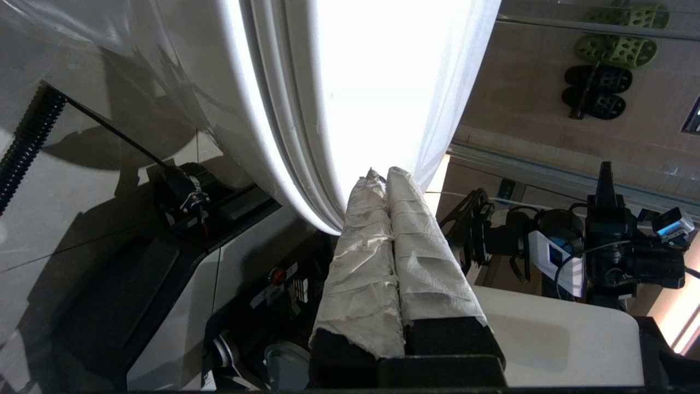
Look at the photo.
Operator: Of point <531, 90> and point <466, 138>, which has the smaller depth?
Robot: point <466, 138>
Operator: Point <214, 22> vs point <494, 48>, which is nearer the lens?
Robot: point <214, 22>
Operator: Along the viewing direction, how far away is point <57, 164> (centimeters)? Number only.
Robot: 46.7
Operator: What's the range from the camera to point <150, 136> (centimeters)? Number only.
Robot: 55.1
Operator: I want to know how far point <535, 288> is from the camera. [centimeters] Number only.
Robot: 62.5
Operator: Point <494, 48> is how far from point <214, 22> (centimeters)? Number only.
Robot: 163.0
